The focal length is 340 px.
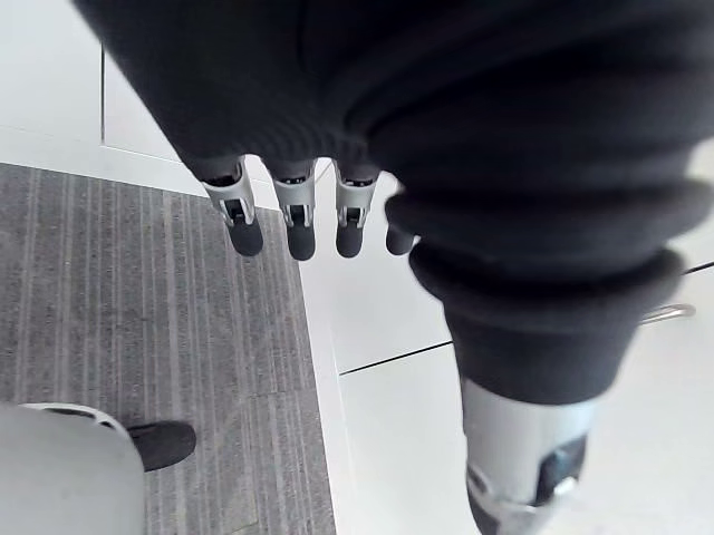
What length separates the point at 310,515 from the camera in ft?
1.925

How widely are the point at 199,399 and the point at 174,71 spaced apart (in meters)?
0.589

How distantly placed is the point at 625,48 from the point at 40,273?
25.97 inches

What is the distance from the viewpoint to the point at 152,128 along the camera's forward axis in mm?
565

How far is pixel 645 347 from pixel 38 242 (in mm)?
744

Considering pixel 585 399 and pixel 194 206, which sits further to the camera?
pixel 194 206

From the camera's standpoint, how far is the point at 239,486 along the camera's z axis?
21.30 inches

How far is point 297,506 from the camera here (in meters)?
0.578

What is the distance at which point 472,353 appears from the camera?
0.068 m

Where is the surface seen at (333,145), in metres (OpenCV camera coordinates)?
(-0.007, -0.029, 0.075)

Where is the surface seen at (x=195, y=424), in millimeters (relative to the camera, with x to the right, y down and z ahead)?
(-270, 235, 534)

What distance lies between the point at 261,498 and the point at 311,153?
0.634 m

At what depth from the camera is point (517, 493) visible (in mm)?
69

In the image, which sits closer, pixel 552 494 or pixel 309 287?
pixel 552 494

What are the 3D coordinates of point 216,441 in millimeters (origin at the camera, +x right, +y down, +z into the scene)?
(-240, 268, 543)

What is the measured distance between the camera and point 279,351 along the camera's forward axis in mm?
638

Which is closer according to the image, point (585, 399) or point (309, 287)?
point (585, 399)

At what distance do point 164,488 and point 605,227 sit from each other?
62.8cm

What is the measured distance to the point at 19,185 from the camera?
491 millimetres

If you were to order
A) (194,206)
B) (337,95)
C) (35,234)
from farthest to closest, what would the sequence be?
(194,206)
(35,234)
(337,95)

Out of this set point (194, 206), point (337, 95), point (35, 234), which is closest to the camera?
point (337, 95)

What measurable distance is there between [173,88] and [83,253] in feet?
1.942

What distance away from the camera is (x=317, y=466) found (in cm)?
61.8
